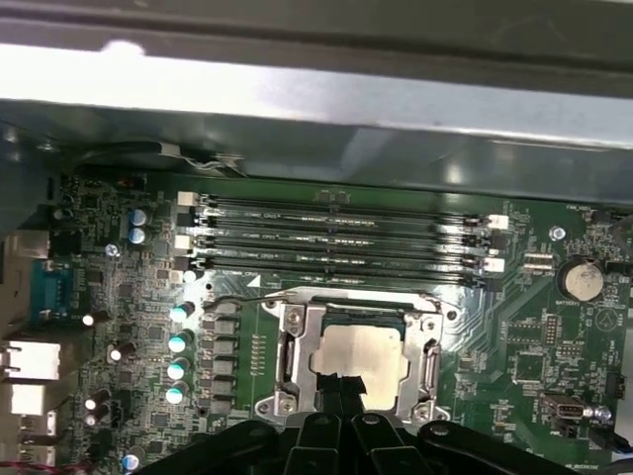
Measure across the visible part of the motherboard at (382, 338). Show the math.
Physical size: about 31.0 cm
Edges: (27, 316), (622, 354)
Size in the image = sqrt((622 - 27)^2 + (354 - 316)^2) = 596 px
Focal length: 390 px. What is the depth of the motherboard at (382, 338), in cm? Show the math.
Distance from the camera = focal length * physical size / size in the image = 390 * 31.0 / 596 = 20.3 cm
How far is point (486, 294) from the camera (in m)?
0.21
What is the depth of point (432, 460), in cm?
10.8
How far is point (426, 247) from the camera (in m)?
0.20
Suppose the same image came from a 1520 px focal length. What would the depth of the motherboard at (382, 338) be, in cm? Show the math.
Distance from the camera = focal length * physical size / size in the image = 1520 * 31.0 / 596 = 79.1 cm
